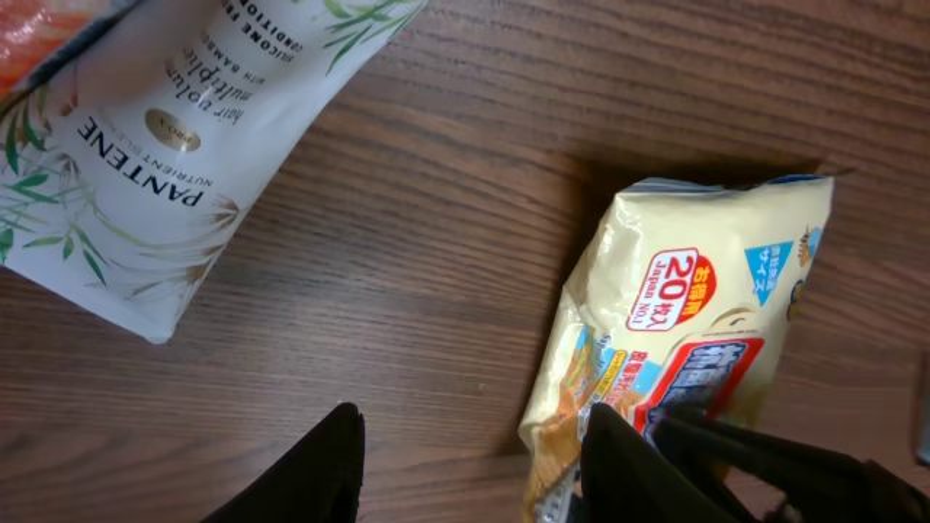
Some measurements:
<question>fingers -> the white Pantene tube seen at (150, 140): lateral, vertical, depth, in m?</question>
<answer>0.077 metres left / 0.049 metres up / 0.045 metres forward.</answer>
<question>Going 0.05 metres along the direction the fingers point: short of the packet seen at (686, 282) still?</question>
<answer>Yes.</answer>
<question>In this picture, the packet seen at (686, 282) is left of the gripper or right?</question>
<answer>Right.</answer>
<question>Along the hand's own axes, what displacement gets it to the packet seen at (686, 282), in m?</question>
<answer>0.091 metres right / 0.020 metres down / 0.100 metres forward.</answer>
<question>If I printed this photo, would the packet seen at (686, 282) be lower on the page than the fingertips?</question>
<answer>No.</answer>
